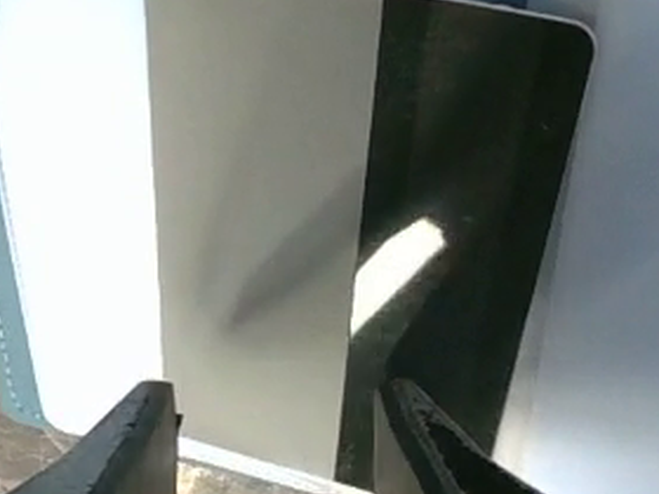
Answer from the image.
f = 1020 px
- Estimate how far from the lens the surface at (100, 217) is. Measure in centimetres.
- 15.6 centimetres
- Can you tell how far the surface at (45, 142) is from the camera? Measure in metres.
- 0.151 metres
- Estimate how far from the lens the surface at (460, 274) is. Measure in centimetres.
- 14.4 centimetres
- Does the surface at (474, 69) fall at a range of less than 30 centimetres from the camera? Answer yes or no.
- yes
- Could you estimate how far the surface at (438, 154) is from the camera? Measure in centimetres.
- 13.5 centimetres
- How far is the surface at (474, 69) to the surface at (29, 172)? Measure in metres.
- 0.070 metres
